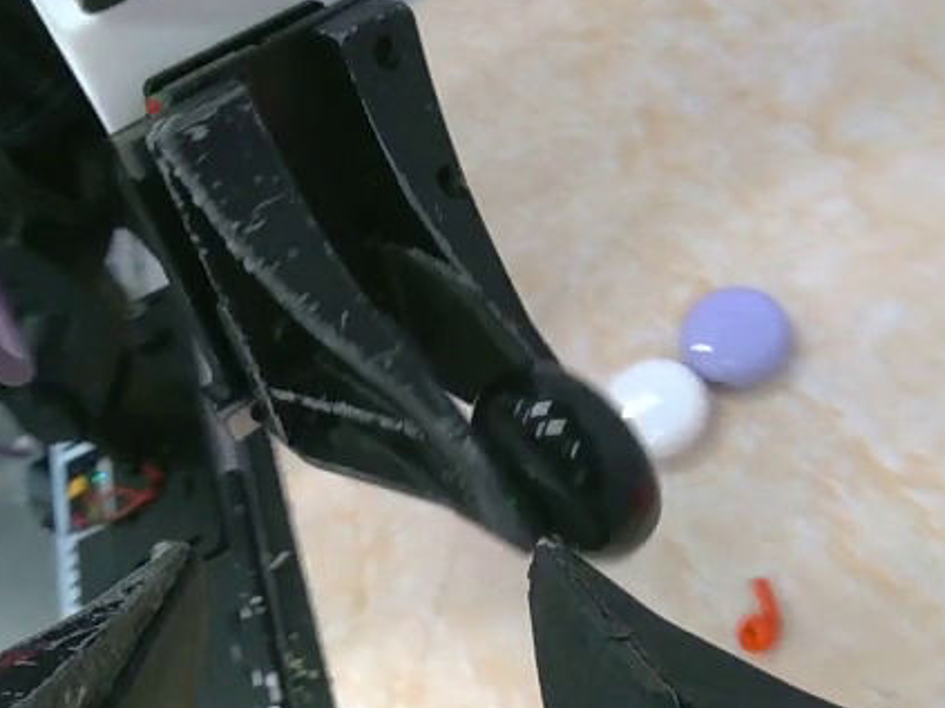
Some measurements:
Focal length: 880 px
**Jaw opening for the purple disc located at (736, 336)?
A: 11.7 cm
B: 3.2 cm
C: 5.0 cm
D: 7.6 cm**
C

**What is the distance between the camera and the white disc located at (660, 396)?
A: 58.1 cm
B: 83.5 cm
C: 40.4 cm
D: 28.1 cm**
C

